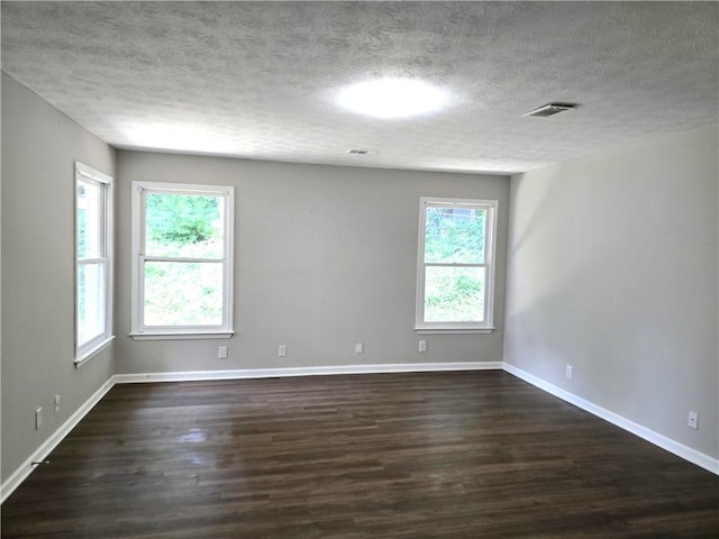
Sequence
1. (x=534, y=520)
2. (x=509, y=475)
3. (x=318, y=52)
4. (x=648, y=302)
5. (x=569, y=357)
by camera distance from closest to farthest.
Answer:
1. (x=318, y=52)
2. (x=534, y=520)
3. (x=509, y=475)
4. (x=648, y=302)
5. (x=569, y=357)

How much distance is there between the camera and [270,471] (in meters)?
2.87

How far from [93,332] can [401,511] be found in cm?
310

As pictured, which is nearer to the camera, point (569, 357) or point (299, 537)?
point (299, 537)

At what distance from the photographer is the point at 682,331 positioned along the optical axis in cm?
323

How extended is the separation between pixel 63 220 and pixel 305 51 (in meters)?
2.23

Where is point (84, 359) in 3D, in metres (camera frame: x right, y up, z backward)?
(-2.15, -0.71, -3.59)

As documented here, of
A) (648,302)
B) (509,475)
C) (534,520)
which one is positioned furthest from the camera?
(648,302)

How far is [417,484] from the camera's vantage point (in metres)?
2.76

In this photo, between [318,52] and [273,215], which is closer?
[318,52]

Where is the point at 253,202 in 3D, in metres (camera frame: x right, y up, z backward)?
(-1.11, 0.70, -4.77)

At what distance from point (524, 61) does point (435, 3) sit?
2.21ft

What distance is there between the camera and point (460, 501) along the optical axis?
259 centimetres

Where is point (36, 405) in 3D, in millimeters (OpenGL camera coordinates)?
(-1988, -840, -2820)

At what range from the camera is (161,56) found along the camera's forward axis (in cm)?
210

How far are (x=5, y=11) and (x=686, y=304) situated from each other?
408cm

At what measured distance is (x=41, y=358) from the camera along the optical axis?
2857 millimetres

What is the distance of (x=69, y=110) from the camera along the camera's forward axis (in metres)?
3.04

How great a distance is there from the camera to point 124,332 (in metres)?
4.55

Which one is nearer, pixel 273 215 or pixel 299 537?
pixel 299 537

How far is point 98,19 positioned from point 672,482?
154 inches

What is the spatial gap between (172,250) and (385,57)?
3367 mm

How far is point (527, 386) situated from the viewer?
4.82 meters
